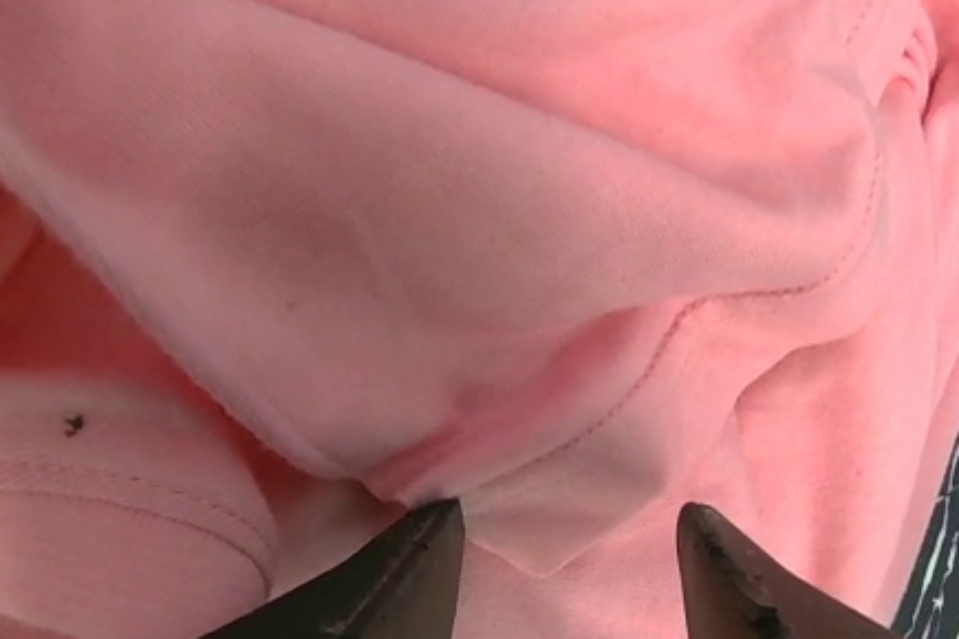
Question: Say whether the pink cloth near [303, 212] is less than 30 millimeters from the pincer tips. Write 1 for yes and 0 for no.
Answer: 0

